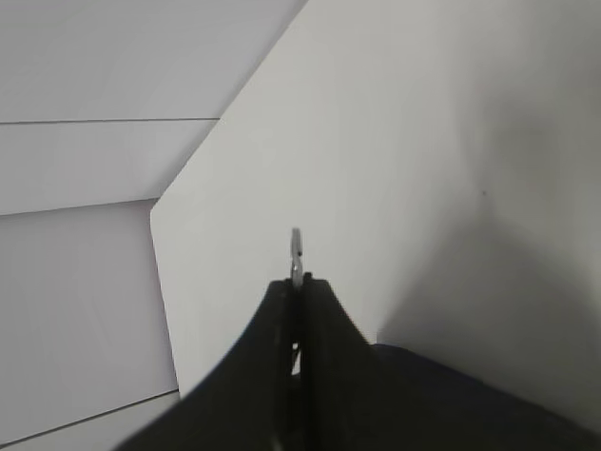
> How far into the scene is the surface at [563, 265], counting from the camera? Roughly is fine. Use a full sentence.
From the viewpoint of this photo, the surface at [563, 265] is 15 centimeters away.
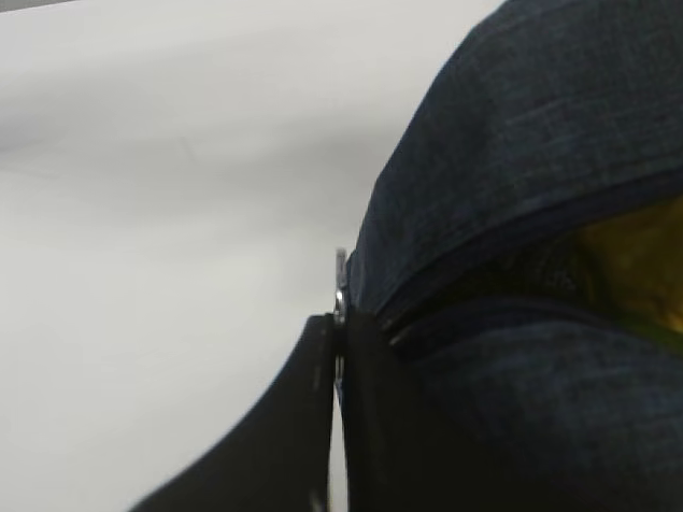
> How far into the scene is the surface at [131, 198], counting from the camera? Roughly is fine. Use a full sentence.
From the viewpoint of this photo, the surface at [131, 198] is 35 centimeters away.
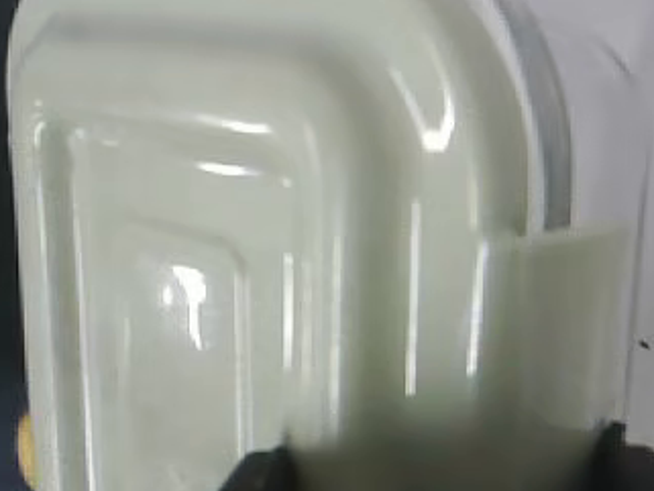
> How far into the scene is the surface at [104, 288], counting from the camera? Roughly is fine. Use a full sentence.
From the viewpoint of this photo, the surface at [104, 288] is 14 centimeters away.
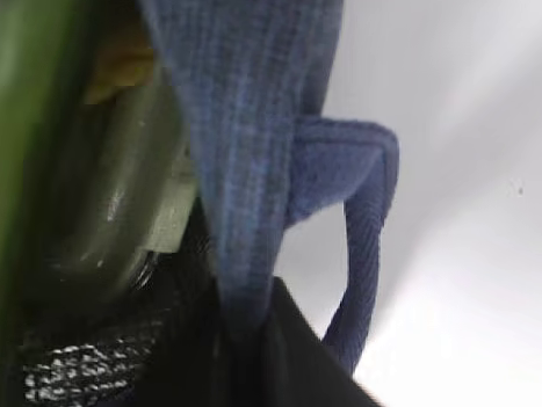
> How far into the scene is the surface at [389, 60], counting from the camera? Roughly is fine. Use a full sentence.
From the viewpoint of this photo, the surface at [389, 60] is 22 centimeters away.
